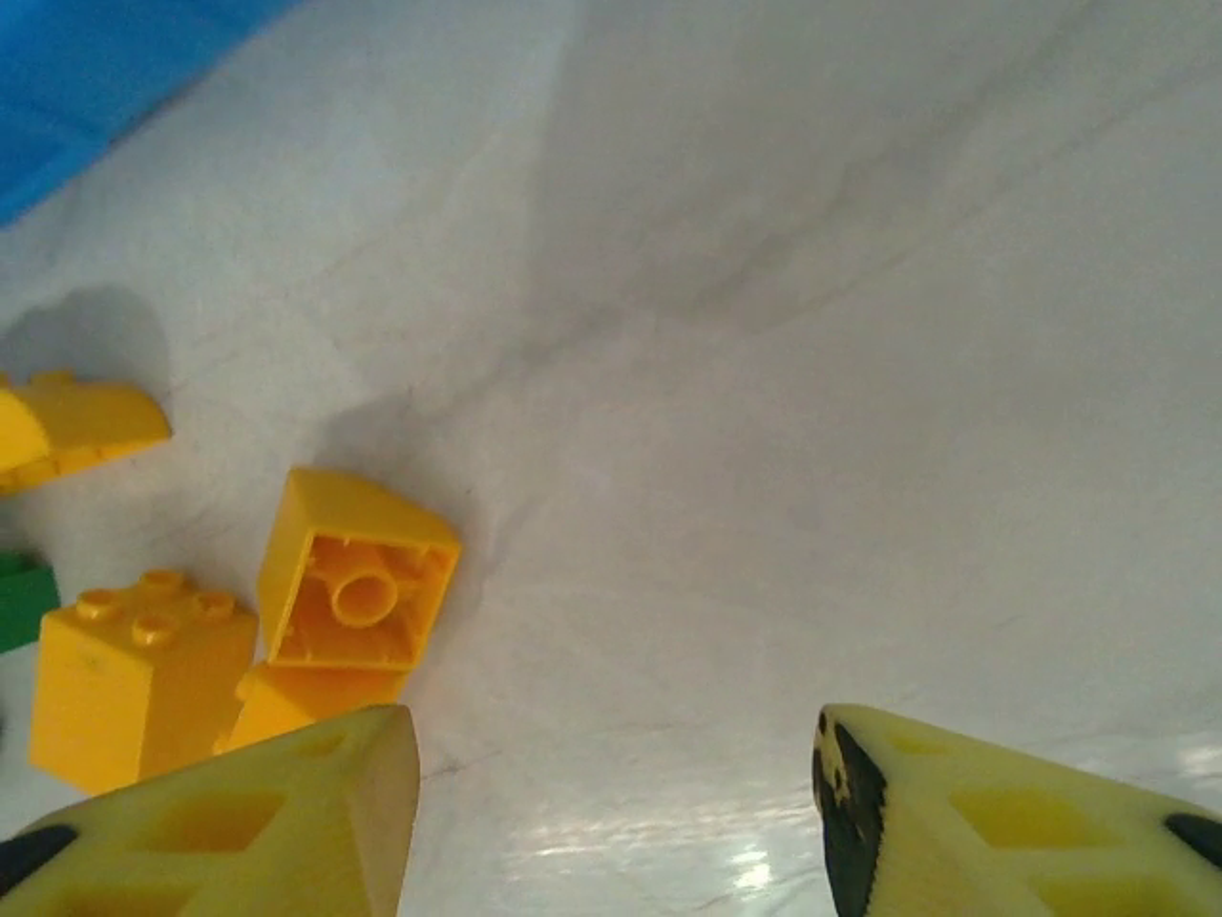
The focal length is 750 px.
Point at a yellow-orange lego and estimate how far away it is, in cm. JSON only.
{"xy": [358, 562], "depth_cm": 15.1}
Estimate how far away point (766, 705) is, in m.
0.152
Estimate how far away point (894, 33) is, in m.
0.129
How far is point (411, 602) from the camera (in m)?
0.163
